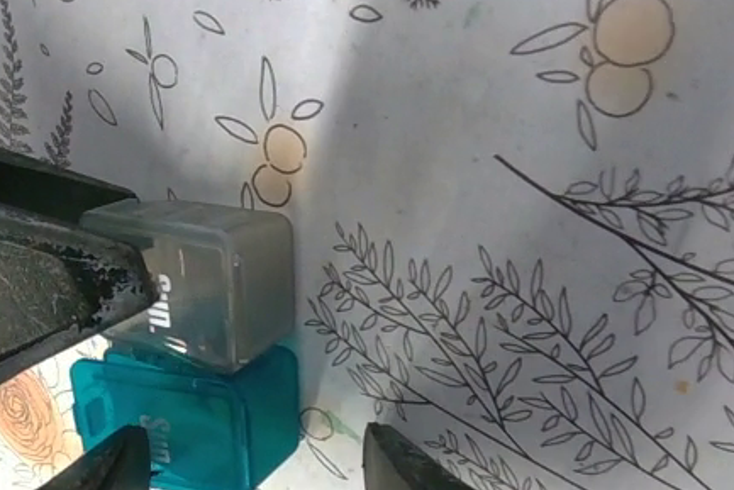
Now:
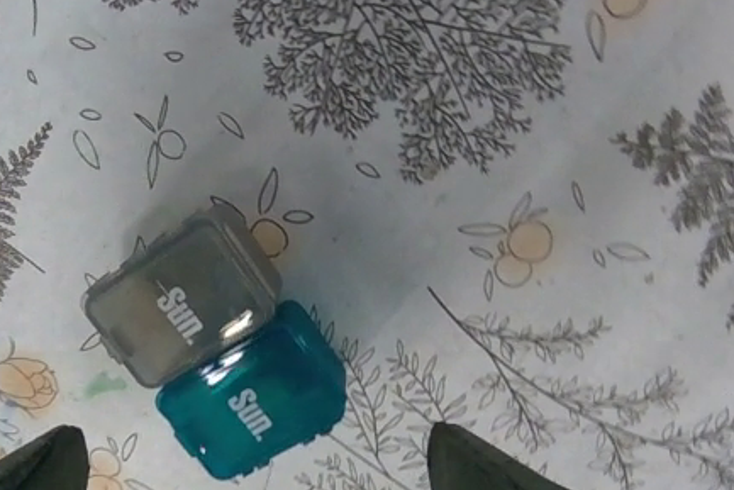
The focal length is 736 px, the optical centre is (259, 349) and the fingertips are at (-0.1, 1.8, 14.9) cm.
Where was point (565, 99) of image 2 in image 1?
out of view
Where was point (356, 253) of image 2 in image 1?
[387, 134]
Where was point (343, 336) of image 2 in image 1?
[407, 259]
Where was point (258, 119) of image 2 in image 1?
[231, 3]
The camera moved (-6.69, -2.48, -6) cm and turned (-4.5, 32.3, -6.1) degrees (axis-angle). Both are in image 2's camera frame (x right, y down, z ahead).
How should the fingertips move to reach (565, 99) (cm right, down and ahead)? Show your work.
Match in image 1: out of view, so can't triangulate
Depth by eye ≈ 15.6 cm
Right of the camera = (x − centre x) × depth ÷ focal length = (565 − 259) × 15.6 ÷ 736 = 6.5 cm
Down from the camera = (y − centre y) × depth ÷ focal length = (99 − 349) × 15.6 ÷ 736 = -5.3 cm
From the fingertips = (right, down, depth) − fingertips = (6.5, -5.3, 15.6) − (-0.1, 1.8, 14.9) = (6.6, -7.1, 0.7) cm
Would closing now pinch that exact spot? no
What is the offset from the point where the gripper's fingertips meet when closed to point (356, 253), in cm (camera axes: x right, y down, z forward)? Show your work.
Match in image 1: (387, 134)
Lens distortion: small
Without the rotation = (387, 134) rotated by (4.5, -32.3, 6.1) degrees = (-18, 46)
Shift in x = -18 − 356 = -374 px
Pixels from centre = -18 − 259 = -277 px
Depth = (focal length × move right − pixels from centre × move ahead) ÷ shift = (736 × (-6.69) − (-277) × (-6)) ÷ (-374) = (-4923.84 − 1662) ÷ (-374) = -6585.84 ÷ (-374) = 17.6 cm
Right of the camera = (x − centre x) × depth ÷ focal length = (356 − 259) × 17.6 ÷ 736 = 2.3 cm
Down from the camera = (y − centre y) × depth ÷ focal length = (253 − 349) × 17.6 ÷ 736 = -2.3 cm
From the fingertips = (right, down, depth) − fingertips = (2.3, -2.3, 17.6) − (-0.1, 1.8, 14.9) = (2.4, -4.1, 2.7) cm
Would closing now pinch that exact spot? no
